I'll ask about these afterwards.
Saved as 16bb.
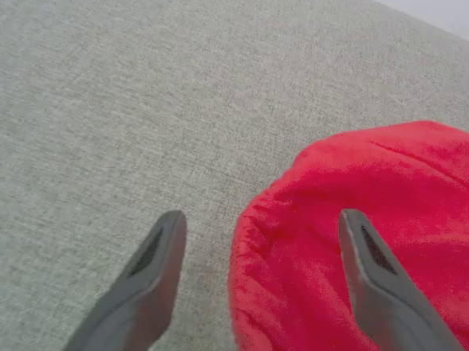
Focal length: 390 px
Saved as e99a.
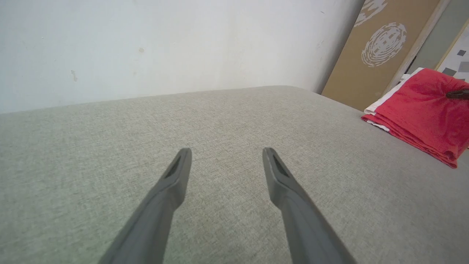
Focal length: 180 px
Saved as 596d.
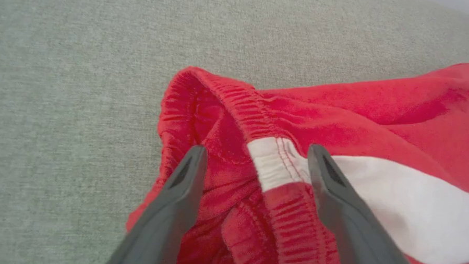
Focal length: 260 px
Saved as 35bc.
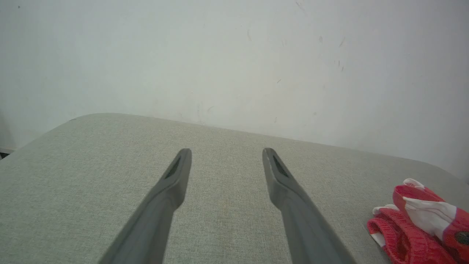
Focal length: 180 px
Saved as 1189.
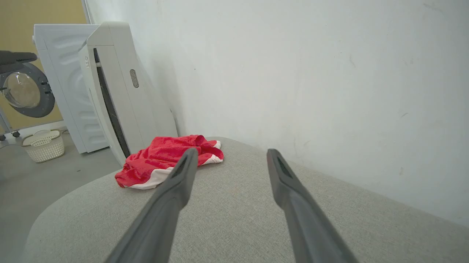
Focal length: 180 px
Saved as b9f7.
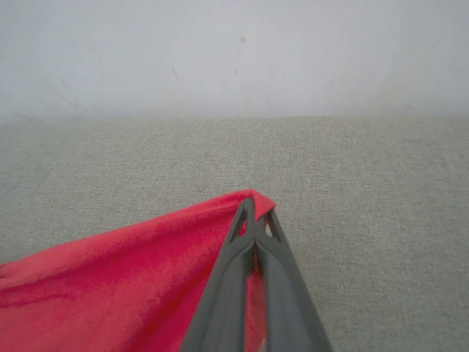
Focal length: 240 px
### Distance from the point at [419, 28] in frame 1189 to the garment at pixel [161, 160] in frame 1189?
They're about 21.9 in apart.

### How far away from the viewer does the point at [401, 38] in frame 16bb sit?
10.6 in or so.

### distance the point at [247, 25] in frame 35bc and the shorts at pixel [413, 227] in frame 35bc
I get 20.5 in.

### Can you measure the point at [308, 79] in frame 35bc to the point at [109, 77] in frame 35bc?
24.4 in or so.

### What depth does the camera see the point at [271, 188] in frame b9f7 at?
That's 9.0 in.

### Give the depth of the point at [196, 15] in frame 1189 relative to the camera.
28.6 in, roughly.

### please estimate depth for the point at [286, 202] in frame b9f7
It's roughly 8.5 in from the lens.

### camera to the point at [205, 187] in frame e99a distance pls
Roughly 5.5 in.

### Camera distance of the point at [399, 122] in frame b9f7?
About 10.5 in.

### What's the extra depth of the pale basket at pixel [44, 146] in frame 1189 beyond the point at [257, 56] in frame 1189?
Estimated 26.3 in.

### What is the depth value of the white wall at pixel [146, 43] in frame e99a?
It's 14.7 in away.

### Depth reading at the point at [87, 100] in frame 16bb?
The camera is 6.5 in from the point at [87, 100] in frame 16bb.

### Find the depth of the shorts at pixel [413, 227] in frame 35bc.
Roughly 7.3 in.

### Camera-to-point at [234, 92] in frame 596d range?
The point at [234, 92] in frame 596d sits about 4.7 in away.

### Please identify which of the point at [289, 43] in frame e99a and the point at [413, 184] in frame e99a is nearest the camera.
The point at [413, 184] in frame e99a is the nearer one.

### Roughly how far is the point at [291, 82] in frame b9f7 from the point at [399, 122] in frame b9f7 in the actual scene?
Close to 7.1 in.

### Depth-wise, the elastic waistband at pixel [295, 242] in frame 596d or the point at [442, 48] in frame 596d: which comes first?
The elastic waistband at pixel [295, 242] in frame 596d.

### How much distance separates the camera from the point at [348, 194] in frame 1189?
It's about 12.6 in away.

